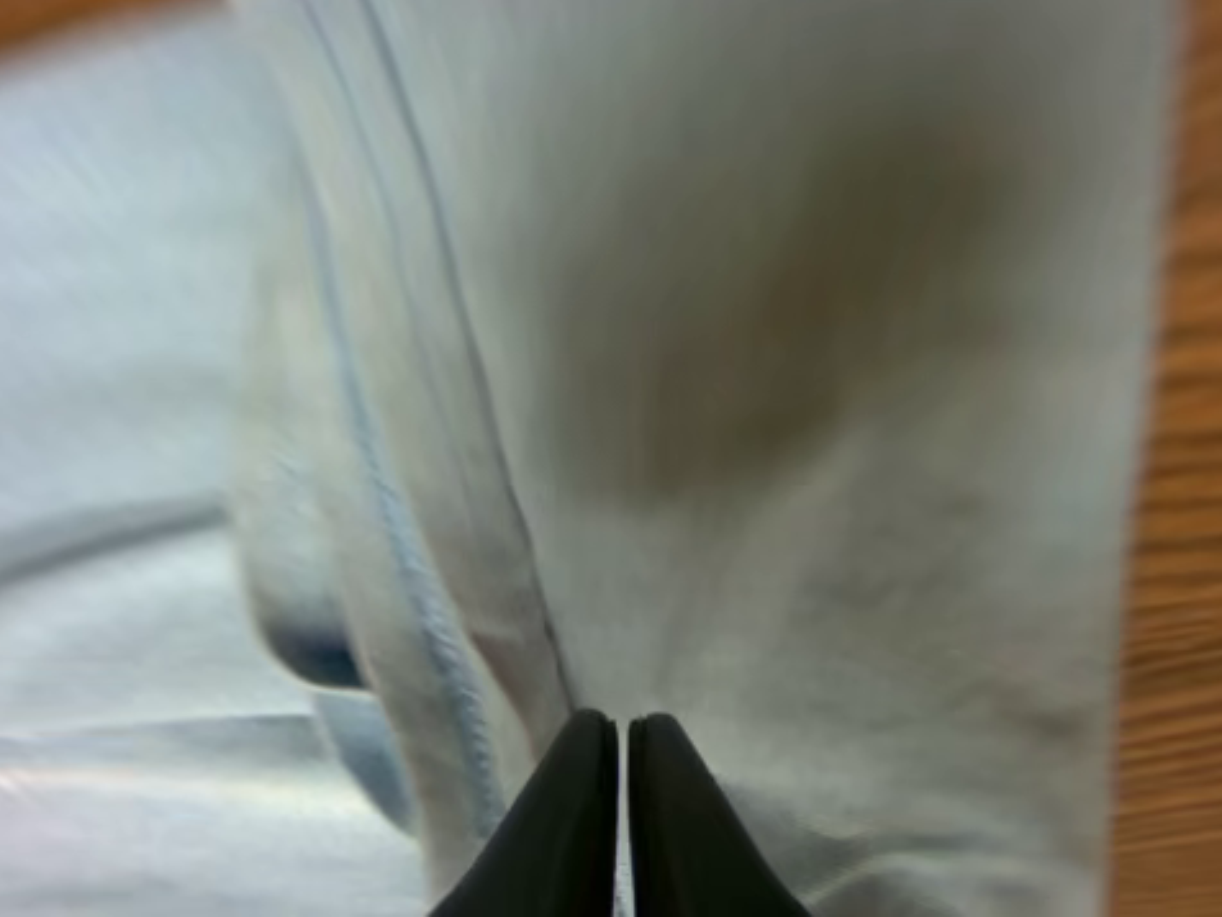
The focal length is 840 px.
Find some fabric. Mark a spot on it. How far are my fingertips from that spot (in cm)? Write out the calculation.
Where the fingertips would meet: at (617, 757), depth ≈ 9.5 cm
Fabric: at (697, 399), depth ≈ 13.2 cm
Forward = object depth − fingertip depth = 13.2 − 9.5 = 3.7 cm
Right of the fingertips ≈ 1.3 cm
Down from the fingertips ≈ -4.3 cm
Straight-line distance = √(forward² + right² + down²) = √(3.7² + 1.3² + (-4.3)²) = 5.8 cm
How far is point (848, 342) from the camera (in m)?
0.125
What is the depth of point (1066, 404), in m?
0.125
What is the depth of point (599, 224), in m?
0.124
